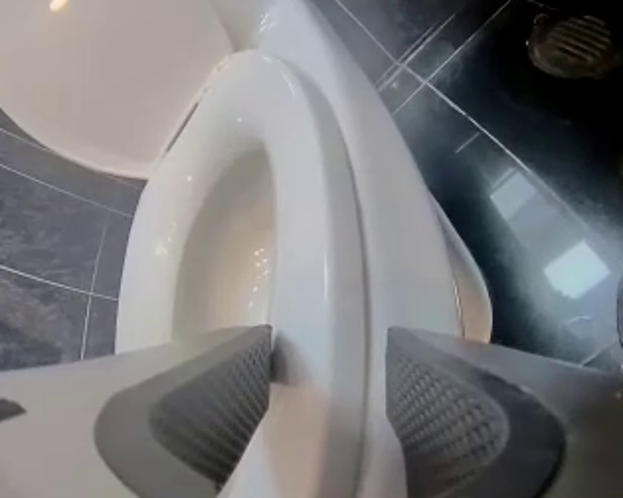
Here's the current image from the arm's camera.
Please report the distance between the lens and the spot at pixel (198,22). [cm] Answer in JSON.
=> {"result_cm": 27.2}
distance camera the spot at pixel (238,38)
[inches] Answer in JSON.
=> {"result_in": 11.6}
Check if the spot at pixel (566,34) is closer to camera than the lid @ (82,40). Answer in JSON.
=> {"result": false}
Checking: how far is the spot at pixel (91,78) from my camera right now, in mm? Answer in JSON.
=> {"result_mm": 310}
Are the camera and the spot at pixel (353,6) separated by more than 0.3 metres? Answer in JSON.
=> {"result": true}
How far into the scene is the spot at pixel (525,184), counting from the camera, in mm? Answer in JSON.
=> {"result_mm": 398}
